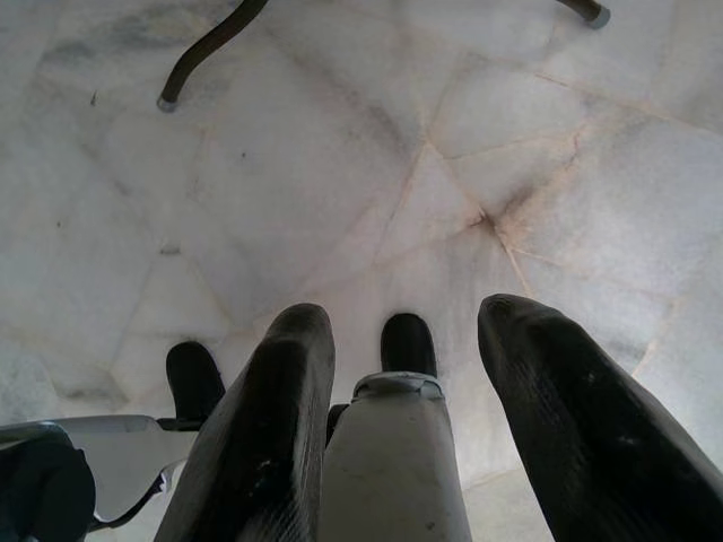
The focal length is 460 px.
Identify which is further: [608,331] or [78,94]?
[78,94]

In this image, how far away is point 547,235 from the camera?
61.1cm

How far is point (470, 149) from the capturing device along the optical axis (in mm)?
627

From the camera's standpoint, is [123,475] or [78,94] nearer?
[123,475]

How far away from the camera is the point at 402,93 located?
639 mm

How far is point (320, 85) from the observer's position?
2.147ft

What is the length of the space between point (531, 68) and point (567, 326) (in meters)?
0.646

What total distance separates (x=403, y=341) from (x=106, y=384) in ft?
1.467

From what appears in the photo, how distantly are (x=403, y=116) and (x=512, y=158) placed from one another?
0.528ft

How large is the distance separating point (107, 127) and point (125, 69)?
9.5cm

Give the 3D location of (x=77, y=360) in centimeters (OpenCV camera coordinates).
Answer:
(-42.7, 14.3, 67.9)

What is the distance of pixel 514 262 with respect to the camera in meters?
0.613

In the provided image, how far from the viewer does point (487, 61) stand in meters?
0.629

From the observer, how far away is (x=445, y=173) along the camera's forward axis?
62.9 cm

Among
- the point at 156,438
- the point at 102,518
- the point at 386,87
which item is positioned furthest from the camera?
the point at 386,87

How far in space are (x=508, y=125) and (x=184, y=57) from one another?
1.463 ft

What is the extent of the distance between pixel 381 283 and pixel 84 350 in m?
0.459

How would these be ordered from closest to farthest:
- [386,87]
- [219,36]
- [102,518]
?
[102,518], [219,36], [386,87]

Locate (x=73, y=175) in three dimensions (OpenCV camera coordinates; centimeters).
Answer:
(-44.6, -14.0, 70.1)

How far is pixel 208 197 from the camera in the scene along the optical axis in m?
0.673

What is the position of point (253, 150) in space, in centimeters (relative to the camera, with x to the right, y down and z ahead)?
(-15.8, -16.9, 66.6)

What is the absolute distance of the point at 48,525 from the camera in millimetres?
299

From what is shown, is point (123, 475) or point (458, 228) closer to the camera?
point (123, 475)
